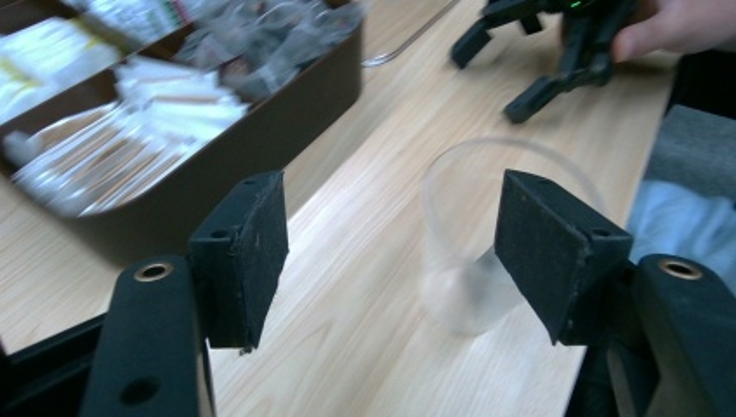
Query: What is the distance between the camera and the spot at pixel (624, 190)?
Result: 0.272 m.
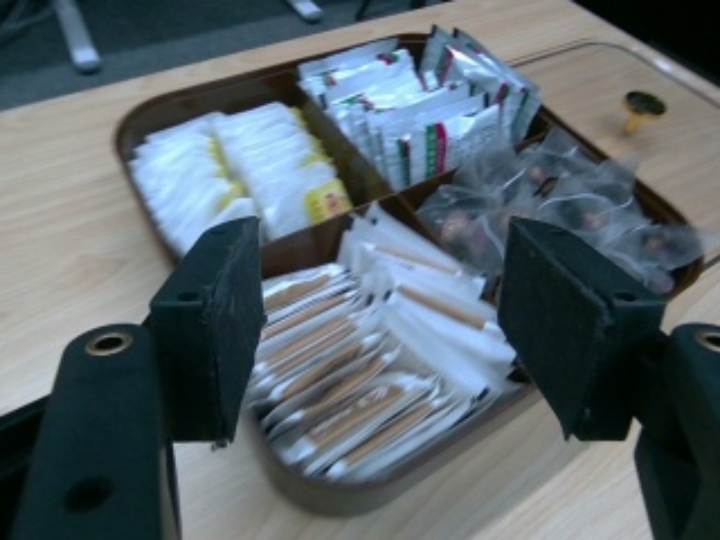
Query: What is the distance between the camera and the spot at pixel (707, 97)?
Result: 0.462 m.
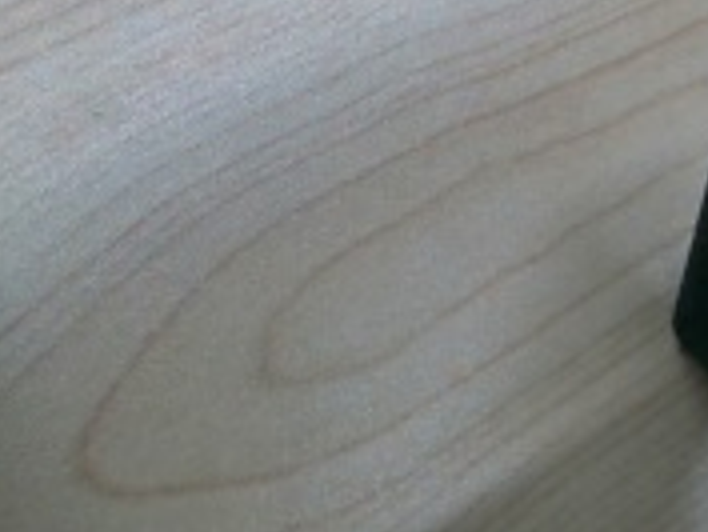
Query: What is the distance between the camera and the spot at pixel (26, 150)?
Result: 0.098 m.
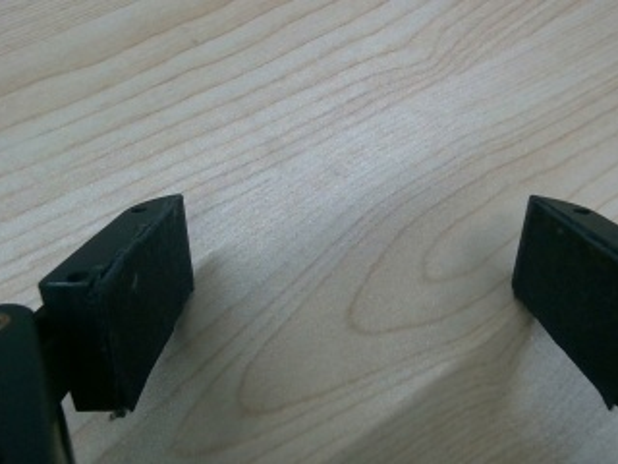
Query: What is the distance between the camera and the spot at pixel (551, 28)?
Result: 0.137 m.
